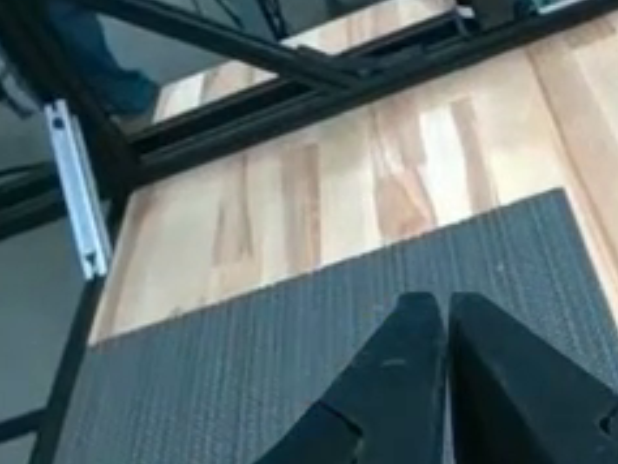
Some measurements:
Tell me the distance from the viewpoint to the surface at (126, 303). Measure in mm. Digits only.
660
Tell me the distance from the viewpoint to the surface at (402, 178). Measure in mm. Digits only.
628
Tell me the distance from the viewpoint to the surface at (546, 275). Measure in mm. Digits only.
495
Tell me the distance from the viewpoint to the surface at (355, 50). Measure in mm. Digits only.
776
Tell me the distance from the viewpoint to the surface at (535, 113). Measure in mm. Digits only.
616
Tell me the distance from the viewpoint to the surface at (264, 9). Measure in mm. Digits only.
1801
